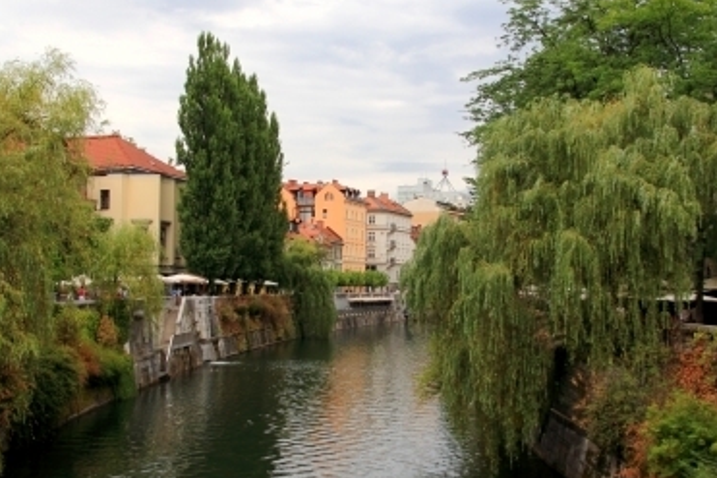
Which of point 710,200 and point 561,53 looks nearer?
point 710,200

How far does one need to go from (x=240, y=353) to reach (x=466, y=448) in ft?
103

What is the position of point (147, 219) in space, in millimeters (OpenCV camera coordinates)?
(-13369, -1197, 61726)

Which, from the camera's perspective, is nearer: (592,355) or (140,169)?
(592,355)

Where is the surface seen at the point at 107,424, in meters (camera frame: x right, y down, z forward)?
(-7.78, 5.75, 29.75)

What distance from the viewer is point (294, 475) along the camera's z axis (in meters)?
22.5

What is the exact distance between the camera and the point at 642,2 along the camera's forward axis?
2794 cm

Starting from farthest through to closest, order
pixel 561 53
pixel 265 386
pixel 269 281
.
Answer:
pixel 269 281 → pixel 265 386 → pixel 561 53

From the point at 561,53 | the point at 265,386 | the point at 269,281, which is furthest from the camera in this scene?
the point at 269,281

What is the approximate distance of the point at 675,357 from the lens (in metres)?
18.5

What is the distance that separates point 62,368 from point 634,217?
55.6 ft

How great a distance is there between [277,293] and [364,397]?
28.9 meters

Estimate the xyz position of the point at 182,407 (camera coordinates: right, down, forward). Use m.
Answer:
(-6.23, 5.96, 34.12)

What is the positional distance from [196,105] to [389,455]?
3484cm

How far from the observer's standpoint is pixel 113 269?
37.8 metres

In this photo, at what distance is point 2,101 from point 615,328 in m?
13.7

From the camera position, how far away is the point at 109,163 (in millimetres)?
61414

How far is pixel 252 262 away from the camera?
2248 inches

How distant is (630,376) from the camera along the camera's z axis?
59.9ft

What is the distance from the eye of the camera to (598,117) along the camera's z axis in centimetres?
2108

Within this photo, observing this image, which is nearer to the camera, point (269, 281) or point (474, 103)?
point (474, 103)

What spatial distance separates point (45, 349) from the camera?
2594cm

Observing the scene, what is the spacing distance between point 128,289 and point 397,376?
42.1 ft
